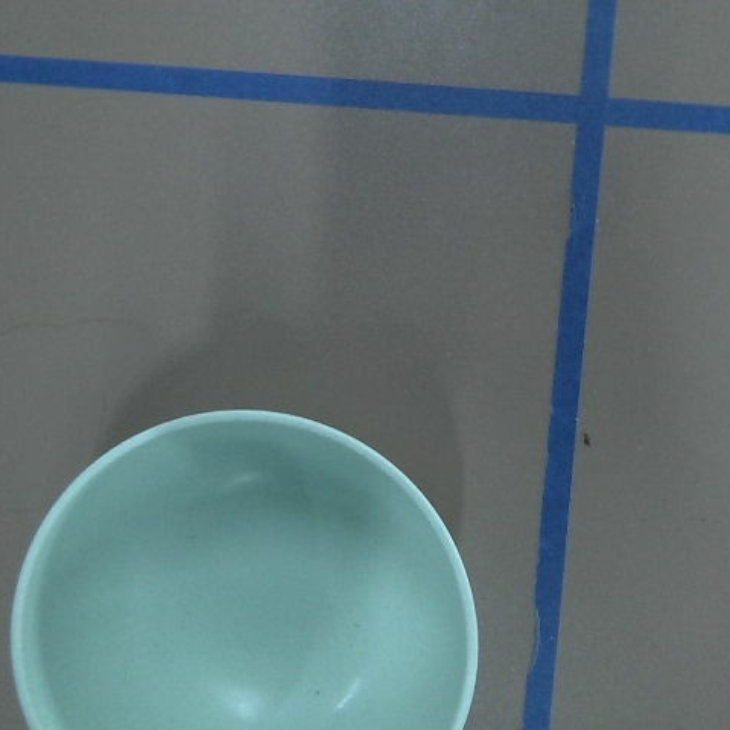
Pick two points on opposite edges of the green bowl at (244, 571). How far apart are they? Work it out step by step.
Actual size ≈ 12.6 cm
Edge pixels: (22, 570), (463, 570)
Apparent size = 463 - 22 = 441 px
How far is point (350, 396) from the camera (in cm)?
25.6
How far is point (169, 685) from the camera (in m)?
0.241
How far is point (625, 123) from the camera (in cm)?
25.2
